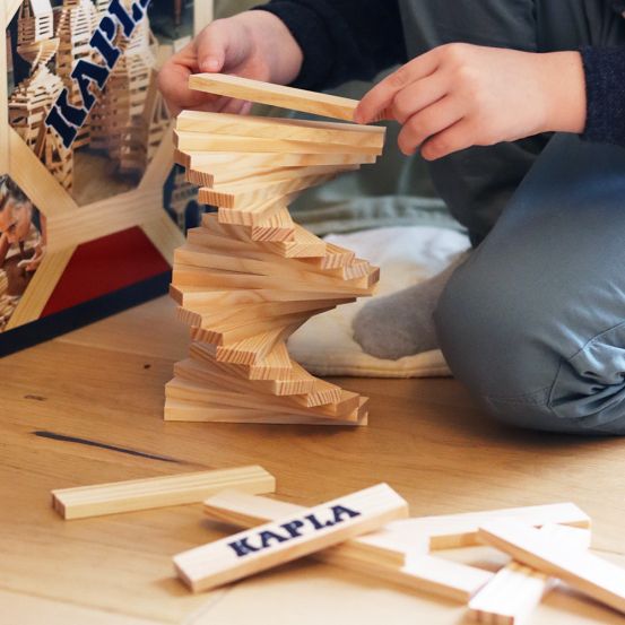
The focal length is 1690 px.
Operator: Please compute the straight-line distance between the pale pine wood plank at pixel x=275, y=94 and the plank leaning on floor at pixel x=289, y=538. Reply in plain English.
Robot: Going straight from the pale pine wood plank at pixel x=275, y=94 to the plank leaning on floor at pixel x=289, y=538 covers 265mm.
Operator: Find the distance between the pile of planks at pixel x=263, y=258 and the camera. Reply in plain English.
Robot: The camera depth at the pile of planks at pixel x=263, y=258 is 946mm.
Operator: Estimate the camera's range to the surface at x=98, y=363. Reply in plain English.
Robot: Relative to the camera, the surface at x=98, y=363 sits at a depth of 1066mm.
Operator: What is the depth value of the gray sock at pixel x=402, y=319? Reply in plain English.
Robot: The z-distance from the camera to the gray sock at pixel x=402, y=319 is 1087mm.
